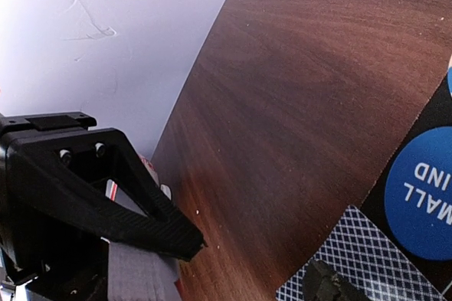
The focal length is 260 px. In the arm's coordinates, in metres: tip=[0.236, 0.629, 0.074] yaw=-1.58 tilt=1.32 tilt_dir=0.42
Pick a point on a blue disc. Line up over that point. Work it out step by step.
Blue disc: pixel (418, 199)
Spot straight below the gripper: (216, 279)
Error right in the image ≈ 0.068 m
Error up in the image ≈ 0.014 m
Image right, in the arm's axes = (cos(yaw), sin(yaw)) = (cos(-1.58), sin(-1.58)) = (-0.009, -1.000)
Image up, in the arm's axes = (-sin(yaw), cos(yaw)) = (1.000, -0.009)
Move = error right × image right + error up × image up = 0.068 × (-0.009, -1.000) + 0.014 × (1.000, -0.009) = (0.013, -0.068) m
New position = tip + move = (0.236, 0.629) + (0.013, -0.068) = (0.249, 0.561) m
Length of the move = √(0.013² + (-0.068)²) = 0.069 m
Already lined up (within 0.02 m)? 0.069 ≥ 0.02, so no
